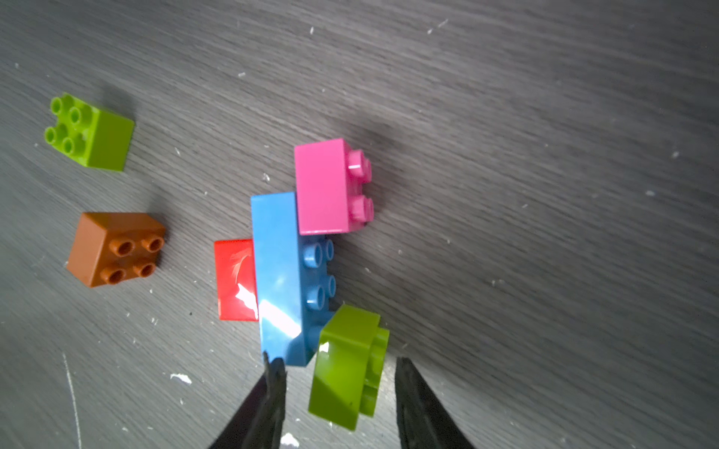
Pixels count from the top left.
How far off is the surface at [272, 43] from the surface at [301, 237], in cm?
Straight line: 10.1 centimetres.
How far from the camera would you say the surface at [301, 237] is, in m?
I'd estimate 0.093 metres.
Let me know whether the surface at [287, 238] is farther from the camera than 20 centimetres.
No
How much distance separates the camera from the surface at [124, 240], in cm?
About 12.8 centimetres from the camera.
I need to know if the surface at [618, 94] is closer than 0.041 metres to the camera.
No
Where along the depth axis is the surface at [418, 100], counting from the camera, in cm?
It's 11.0 centimetres away.
